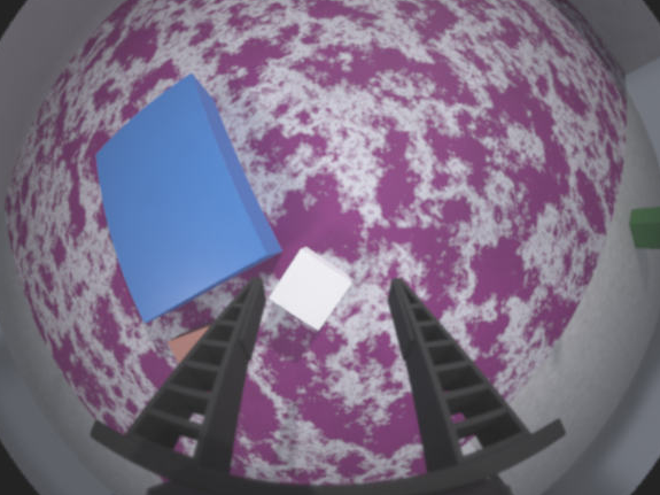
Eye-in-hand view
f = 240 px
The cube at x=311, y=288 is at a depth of 16.7 centimetres.
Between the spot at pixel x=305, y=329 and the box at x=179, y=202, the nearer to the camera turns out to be the box at x=179, y=202.
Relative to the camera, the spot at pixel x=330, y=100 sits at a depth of 20.4 centimetres.
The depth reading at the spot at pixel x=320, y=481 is 22.1 centimetres.
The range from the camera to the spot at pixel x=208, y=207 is 15.4 centimetres.
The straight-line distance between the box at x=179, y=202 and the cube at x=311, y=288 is 11.7 centimetres.
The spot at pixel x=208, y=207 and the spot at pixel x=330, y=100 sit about 15.0 centimetres from each other.
